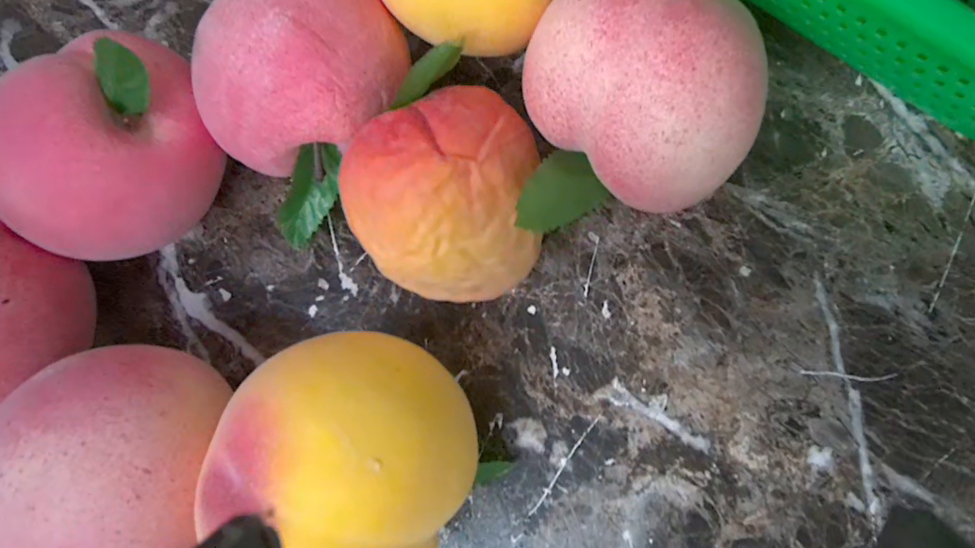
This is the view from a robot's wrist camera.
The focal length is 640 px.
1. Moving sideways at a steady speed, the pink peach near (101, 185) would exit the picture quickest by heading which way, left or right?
left
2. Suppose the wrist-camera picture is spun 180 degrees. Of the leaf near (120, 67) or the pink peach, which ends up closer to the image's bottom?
the leaf
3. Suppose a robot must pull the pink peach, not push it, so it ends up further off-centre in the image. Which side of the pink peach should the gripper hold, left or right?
left
